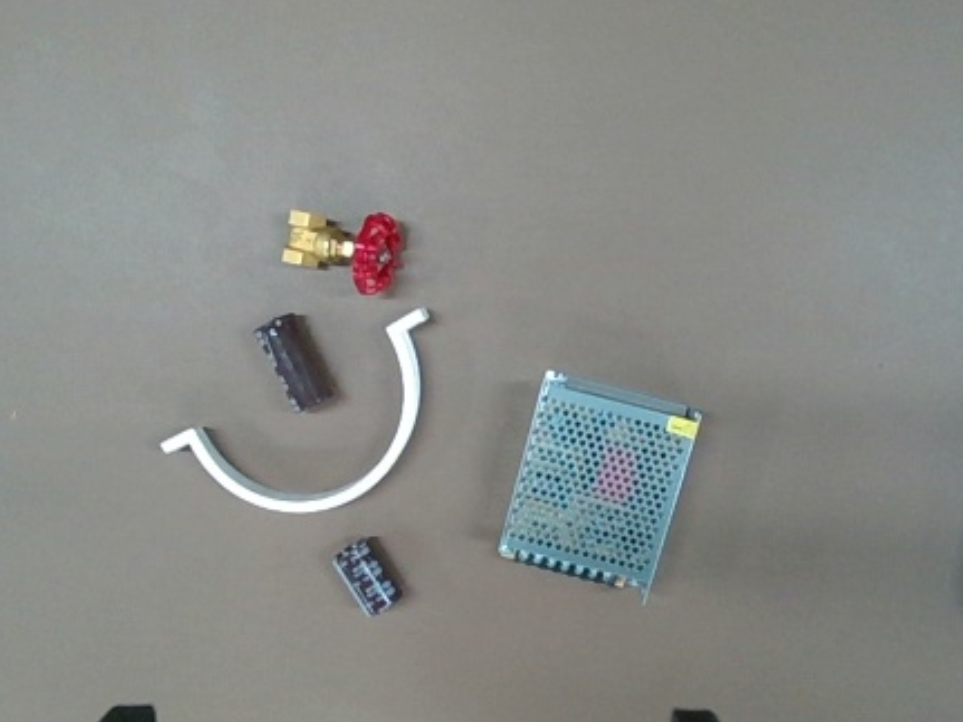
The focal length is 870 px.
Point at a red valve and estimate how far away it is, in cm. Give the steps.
Position in the image: (378, 242)
Edges: (369, 292), (384, 216)
Size in the image = sqrt((384 - 369)^2 + (292 - 216)^2) = 77 px
Real size: about 4.8 cm
Depth = focal length * real size / size in the image = 870 * 4.8 / 77 = 54.2 cm
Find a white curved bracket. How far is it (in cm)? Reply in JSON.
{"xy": [195, 441], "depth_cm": 57.5}
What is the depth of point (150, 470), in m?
0.603
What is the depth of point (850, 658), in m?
0.597
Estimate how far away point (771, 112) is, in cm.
54.5
